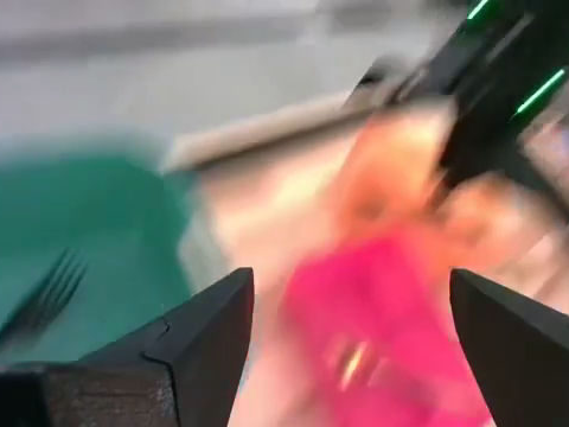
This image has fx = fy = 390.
Q1. Along the viewing direction, how far away is the dark fork at 38,301 in centimeters? Round it. Tell me briefly.
A1. Roughly 30 centimetres.

Q2. Range to the spot at 168,211 in centimeters? Round it. Tell me briefly.
A2. Depth: 28 centimetres.

Q3. Which one is farther, camera-wise: the spot at 69,202 or the spot at 275,242? Answer in a sentence.
A3. That's the spot at 275,242.

